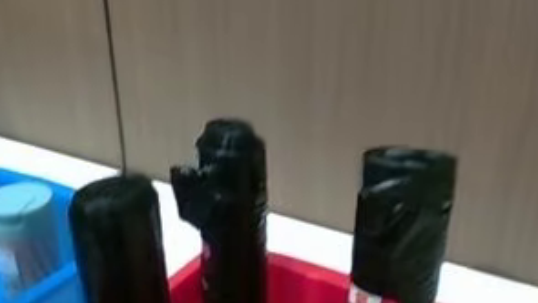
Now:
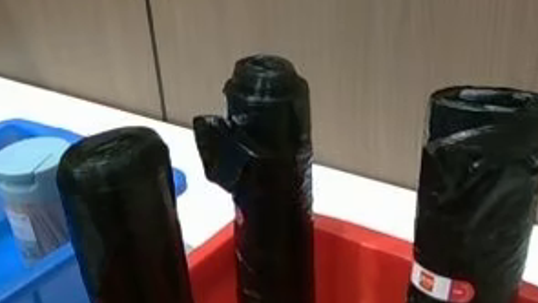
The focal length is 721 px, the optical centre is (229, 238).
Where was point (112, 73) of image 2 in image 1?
[76, 127]
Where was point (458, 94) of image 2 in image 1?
[384, 152]
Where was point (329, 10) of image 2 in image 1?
[275, 78]
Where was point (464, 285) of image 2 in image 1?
out of view
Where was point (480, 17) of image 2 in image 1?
[402, 89]
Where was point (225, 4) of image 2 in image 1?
[184, 70]
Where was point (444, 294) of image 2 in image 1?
out of view
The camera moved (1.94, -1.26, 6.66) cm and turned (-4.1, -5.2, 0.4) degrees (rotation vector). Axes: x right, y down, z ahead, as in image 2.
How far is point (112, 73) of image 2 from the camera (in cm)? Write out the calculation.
Match in image 1: (76, 127)
Lens distortion: small
Without the rotation = (76, 127) rotated by (4.1, 5.2, -0.4) degrees = (141, 76)
Shift in x = 141 - 112 = 29 px
Pixels from centre = 141 - 229 = -88 px
Depth = (focal length * move right - pixels from centre * move ahead) / shift = (721 * 1.94 - (-88) * 6.66) / 29 = (1398.74 - (-586.08)) / 29 = 1984.82 / 29 = 68.4 cm
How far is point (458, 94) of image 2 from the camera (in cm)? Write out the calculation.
Match in image 1: (384, 152)
Lens distortion: small
Without the rotation = (384, 152) rotated by (4.1, 5.2, -0.4) degrees = (455, 95)
Shift in x = 455 - 458 = -3 px, too small to triangulate
Depth: about 27.7 cm
